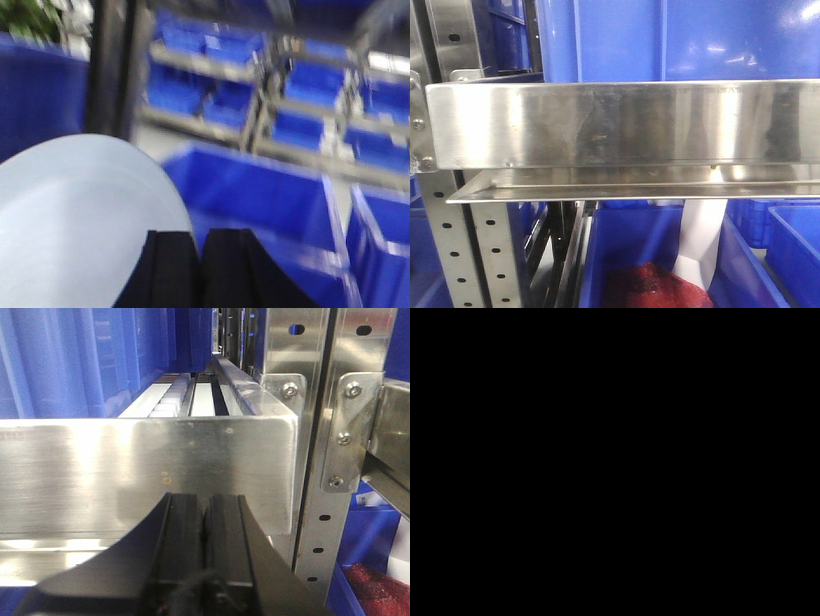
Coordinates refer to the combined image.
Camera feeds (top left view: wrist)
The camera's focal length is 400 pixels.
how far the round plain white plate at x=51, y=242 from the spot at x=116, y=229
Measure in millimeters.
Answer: 33 mm
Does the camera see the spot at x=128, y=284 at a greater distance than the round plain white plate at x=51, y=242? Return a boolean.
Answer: false
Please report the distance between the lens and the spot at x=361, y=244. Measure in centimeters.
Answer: 72.1 cm
